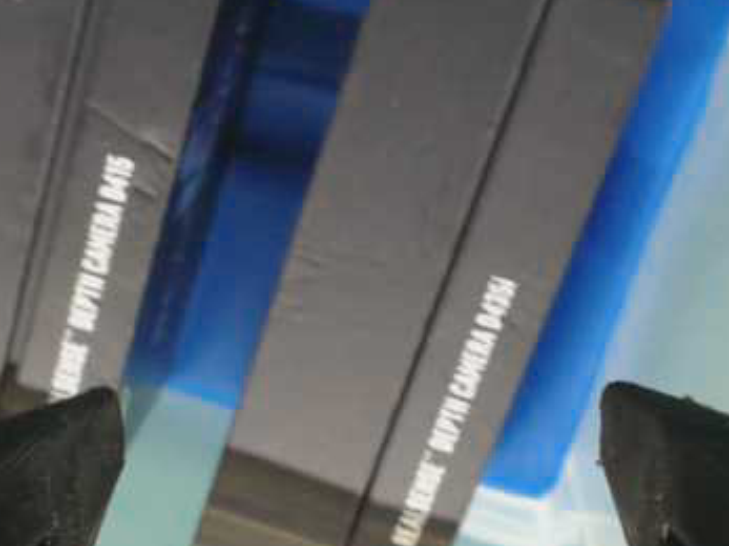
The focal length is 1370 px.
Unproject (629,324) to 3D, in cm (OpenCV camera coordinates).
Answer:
(6.5, 1.3, 33.7)

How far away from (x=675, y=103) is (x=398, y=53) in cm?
9.7

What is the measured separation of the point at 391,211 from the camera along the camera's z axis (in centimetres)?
25.8

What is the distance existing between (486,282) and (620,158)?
8.2cm

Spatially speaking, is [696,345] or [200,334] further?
[200,334]

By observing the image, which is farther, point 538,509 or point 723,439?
point 538,509

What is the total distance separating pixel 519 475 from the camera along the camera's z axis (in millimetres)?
358

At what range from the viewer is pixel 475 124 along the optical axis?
252 millimetres

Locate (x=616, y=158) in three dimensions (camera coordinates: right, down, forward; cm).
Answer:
(6.0, -2.7, 32.7)

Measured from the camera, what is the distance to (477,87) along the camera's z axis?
0.250 meters

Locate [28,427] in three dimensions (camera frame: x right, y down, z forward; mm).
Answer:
(-33, 15, 135)

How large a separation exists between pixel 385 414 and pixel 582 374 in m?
0.095

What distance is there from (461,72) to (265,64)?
0.322 feet

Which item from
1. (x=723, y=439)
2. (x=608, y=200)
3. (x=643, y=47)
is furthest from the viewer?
(x=608, y=200)

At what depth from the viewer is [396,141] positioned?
0.835ft

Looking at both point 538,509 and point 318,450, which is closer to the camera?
point 318,450

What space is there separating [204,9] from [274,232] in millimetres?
103

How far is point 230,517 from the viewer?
0.918 feet

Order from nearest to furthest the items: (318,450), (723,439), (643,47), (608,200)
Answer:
(723,439), (643,47), (318,450), (608,200)

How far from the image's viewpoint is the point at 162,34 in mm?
255

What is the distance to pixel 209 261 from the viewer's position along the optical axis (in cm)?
35.3

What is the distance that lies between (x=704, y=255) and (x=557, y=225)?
54mm

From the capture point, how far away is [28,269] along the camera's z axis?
0.884ft
